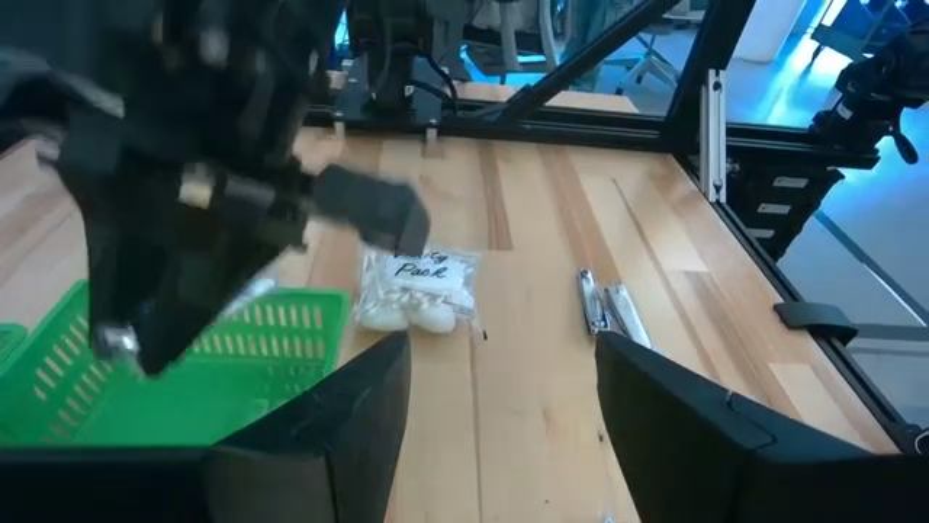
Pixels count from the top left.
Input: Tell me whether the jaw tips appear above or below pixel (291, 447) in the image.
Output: In the image, the jaw tips are above pixel (291, 447).
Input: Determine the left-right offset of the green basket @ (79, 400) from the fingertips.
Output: Around 0.222 m left.
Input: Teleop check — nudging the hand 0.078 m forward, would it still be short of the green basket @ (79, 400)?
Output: yes
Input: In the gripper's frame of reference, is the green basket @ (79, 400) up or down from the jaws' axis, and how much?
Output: Shift 0.100 m down.
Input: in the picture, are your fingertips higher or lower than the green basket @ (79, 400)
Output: The fingertips are higher in the picture.
